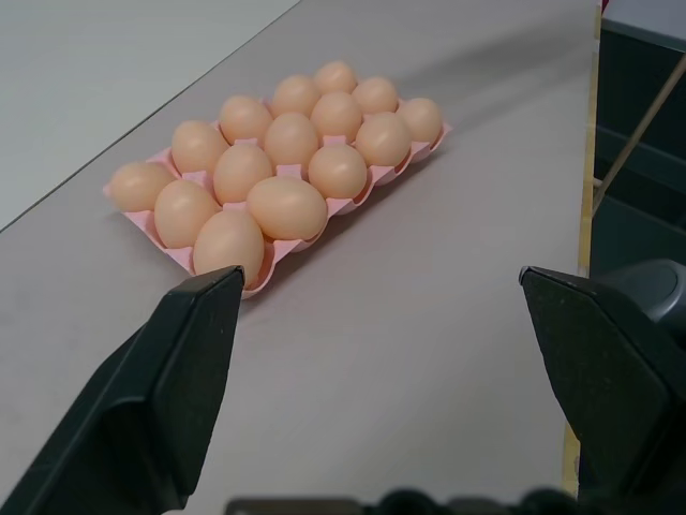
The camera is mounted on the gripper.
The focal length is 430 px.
the pink egg carton @ (283, 253) range from camera (inches)	9.8
camera range gap the spot at (2, 300) over the spot at (222, 340) (inches)	6.4
the spot at (120, 374) camera depth (inches)	2.4
closer to viewer the spot at (553, 314) vs the spot at (511, 76)	spot at (553, 314)
the spot at (28, 259) depth estimate (inches)	10.6
the spot at (377, 235) camera depth (inches)	11.5
